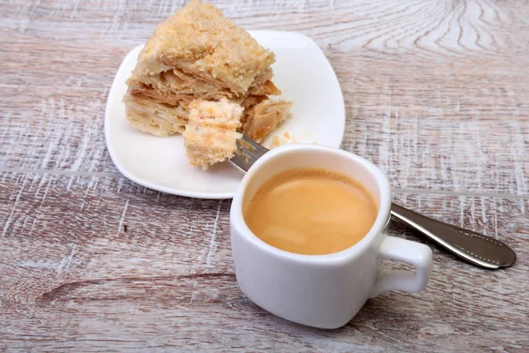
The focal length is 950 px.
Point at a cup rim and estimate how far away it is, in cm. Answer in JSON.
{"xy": [306, 258], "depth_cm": 41.8}
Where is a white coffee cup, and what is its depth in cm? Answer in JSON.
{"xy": [322, 273], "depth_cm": 42.1}
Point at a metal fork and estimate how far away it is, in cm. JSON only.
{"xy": [414, 220], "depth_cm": 50.0}
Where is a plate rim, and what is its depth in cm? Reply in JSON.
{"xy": [201, 194], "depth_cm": 51.7}
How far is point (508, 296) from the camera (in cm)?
47.8
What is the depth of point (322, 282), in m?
0.42
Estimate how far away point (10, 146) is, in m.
0.58
